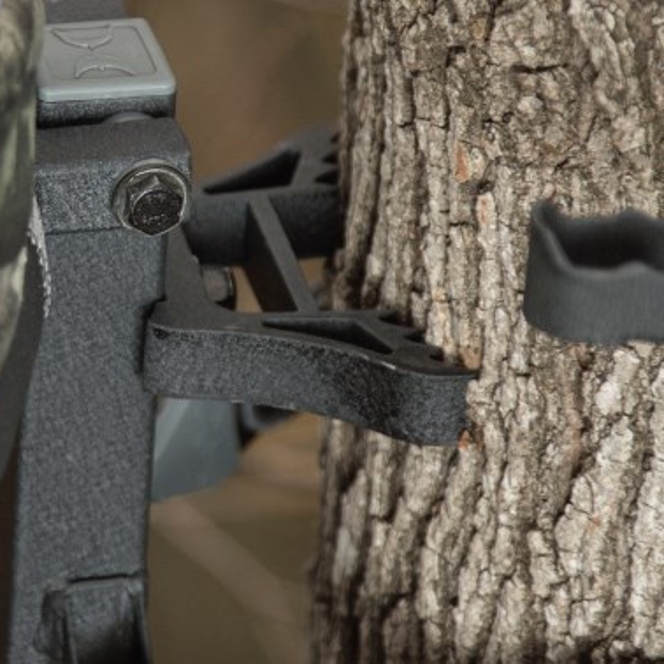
Looking at the picture, what's the actual width of the metal bolt at column 151, row 197? Tell me briefly.
=> Best guess: 1.8 cm.
Measure the straight-line distance from the black metal bracket at column 292, row 317 to the metal bolt at column 151, row 197. Tell me briefly.
=> Looks like 5.7 cm.
